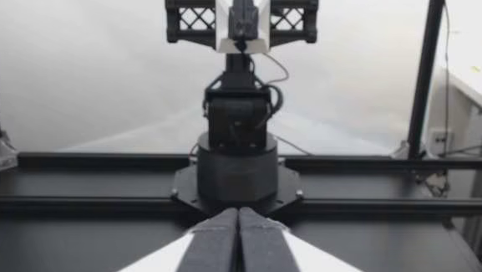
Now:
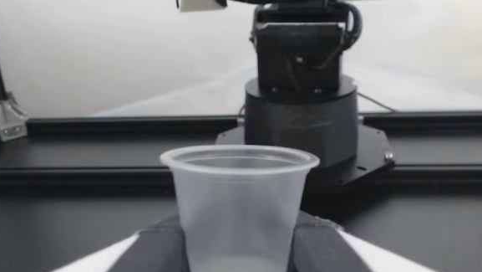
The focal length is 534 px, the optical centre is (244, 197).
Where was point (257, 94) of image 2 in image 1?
[208, 147]
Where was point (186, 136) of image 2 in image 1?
[149, 170]
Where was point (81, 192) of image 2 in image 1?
[74, 215]
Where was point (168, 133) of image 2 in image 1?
[134, 167]
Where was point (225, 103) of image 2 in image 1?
[178, 140]
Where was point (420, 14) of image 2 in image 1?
[328, 80]
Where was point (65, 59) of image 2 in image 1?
[47, 102]
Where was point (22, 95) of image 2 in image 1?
[8, 130]
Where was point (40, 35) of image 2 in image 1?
[27, 83]
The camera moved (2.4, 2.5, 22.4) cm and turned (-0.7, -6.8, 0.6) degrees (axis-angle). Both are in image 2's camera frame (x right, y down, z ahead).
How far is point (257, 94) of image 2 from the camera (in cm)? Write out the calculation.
Match in image 1: (208, 147)
Lens distortion: small
Without the rotation = (208, 147) rotated by (0.7, 6.8, -0.6) degrees = (271, 141)
Parallax in y = 141 - 94 = 47 px
Pixels from centre = 141 - 197 = -56 px
Depth = (focal length × move down - pixels from centre × move ahead) / parallax = (534 × 2.5 - (-56) × 22.4) / 47 = (1335 - (-1254.4)) / 47 = 2589.4 / 47 = 55.1 cm
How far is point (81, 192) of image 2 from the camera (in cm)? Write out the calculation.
Match in image 1: (74, 215)
Lens distortion: small
Without the rotation = (74, 215) rotated by (0.7, 6.8, -0.6) degrees = (142, 209)
Parallax in x = 142 - 81 = 61 px
Pixels from centre = 142 - 244 = -102 px
Depth = (focal length × move right - pixels from centre × move ahead) / parallax = (534 × 2.4 - (-102) × 22.4) / 61 = (1281.6 - (-2284.8)) / 61 = 3566.4 / 61 = 58.5 cm
